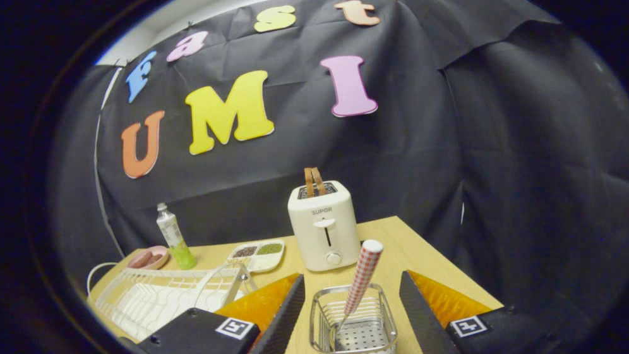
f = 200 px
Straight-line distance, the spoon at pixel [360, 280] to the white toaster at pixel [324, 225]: 0.23 m.
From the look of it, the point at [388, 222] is 0.55 m from the camera.
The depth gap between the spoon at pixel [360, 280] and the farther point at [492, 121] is 0.33 m.
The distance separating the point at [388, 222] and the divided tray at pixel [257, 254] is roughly 0.38 m.
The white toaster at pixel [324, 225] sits 0.33 m from the camera.
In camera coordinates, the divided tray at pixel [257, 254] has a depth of 0.48 m.
